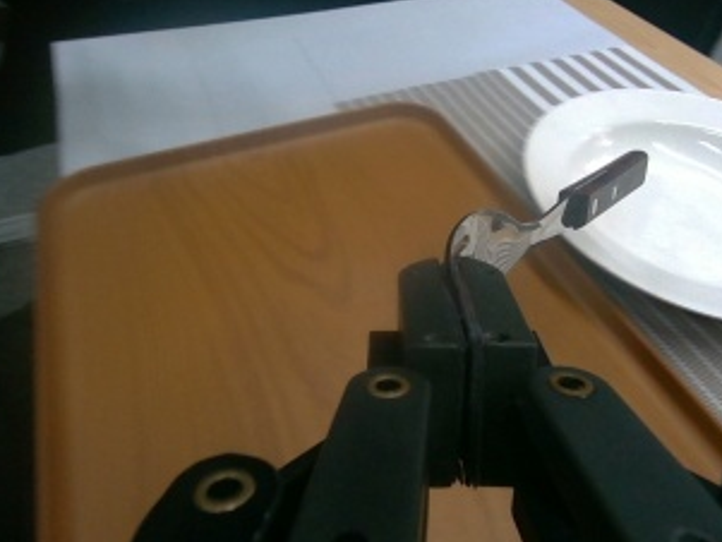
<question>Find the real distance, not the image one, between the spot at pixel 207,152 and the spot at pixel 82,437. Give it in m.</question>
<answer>0.196 m</answer>
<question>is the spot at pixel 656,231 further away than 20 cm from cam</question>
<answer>yes</answer>
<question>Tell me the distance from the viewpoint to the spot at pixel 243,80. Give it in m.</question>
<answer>0.431 m</answer>
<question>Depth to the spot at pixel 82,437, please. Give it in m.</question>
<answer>0.229 m</answer>
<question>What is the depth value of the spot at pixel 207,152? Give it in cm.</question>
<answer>35.5 cm</answer>
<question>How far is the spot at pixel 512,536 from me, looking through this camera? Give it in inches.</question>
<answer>7.7 in</answer>
